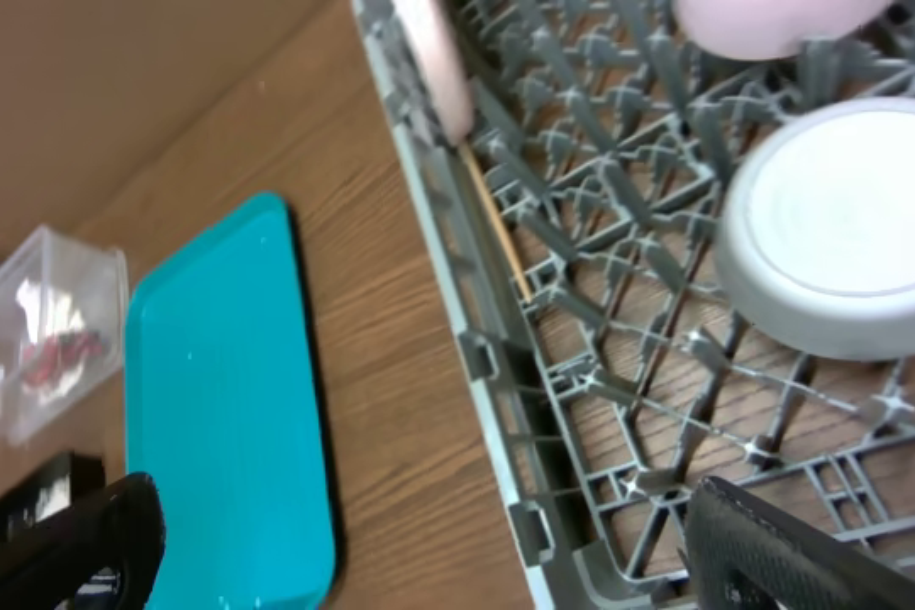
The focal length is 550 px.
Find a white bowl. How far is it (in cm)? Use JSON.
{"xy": [842, 239], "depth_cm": 22.5}
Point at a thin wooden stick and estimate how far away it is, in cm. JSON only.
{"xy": [482, 192], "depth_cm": 42.1}
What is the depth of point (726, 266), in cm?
26.1
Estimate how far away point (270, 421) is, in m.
0.53
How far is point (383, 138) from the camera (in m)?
0.54
